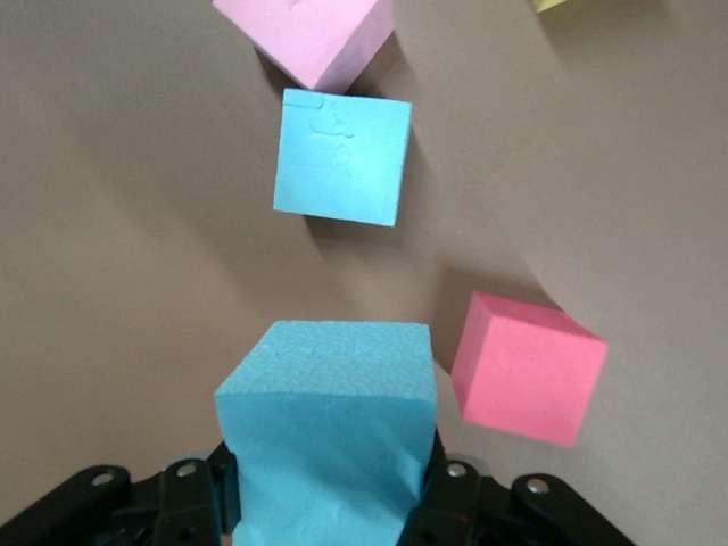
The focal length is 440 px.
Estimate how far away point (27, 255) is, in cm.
30.2
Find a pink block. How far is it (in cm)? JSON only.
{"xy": [527, 369], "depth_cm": 22.1}
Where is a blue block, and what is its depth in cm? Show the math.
Pixel: (327, 408)
Opposite edges: (223, 433), (433, 433)
Span in the image = 433 - 223 = 210 px
Real span: about 6.0 cm
Depth = focal length * real span / span in the image = 440 * 6.0 / 210 = 12.6 cm
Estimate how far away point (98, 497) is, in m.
0.100
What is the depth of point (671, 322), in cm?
26.8
